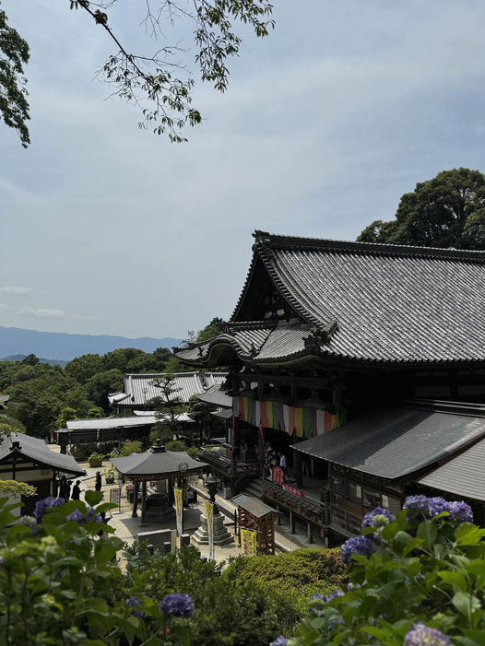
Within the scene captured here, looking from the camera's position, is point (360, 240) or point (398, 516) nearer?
point (398, 516)

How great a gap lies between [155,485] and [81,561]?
19.9 m

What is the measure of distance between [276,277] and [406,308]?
4.53m

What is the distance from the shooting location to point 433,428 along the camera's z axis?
968 cm

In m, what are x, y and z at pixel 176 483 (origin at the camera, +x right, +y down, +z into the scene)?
(-2.75, 6.73, 19.57)

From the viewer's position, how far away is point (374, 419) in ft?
37.9

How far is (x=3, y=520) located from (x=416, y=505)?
6.74ft

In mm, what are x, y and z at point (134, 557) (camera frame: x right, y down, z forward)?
(-830, 1800, 3622)

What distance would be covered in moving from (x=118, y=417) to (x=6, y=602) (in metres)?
38.8

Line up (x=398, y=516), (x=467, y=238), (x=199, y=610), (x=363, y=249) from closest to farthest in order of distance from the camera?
(x=398, y=516), (x=199, y=610), (x=363, y=249), (x=467, y=238)

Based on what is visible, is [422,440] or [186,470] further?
[186,470]

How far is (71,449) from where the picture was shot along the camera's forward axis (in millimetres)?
34131

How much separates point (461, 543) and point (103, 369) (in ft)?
256

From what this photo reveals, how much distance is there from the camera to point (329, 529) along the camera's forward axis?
1147 cm

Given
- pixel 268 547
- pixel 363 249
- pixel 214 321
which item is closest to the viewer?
pixel 268 547

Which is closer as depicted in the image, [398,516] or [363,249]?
[398,516]

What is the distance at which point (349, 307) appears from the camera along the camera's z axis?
47.9 ft

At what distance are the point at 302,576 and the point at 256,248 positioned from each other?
465 inches

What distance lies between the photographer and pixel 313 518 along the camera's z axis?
12.1m

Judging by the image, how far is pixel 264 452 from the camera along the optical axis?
1734cm

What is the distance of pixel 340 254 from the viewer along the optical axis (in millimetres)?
18202

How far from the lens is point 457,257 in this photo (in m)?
19.8

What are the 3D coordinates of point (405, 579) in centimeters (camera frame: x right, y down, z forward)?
(69, 109, 196)
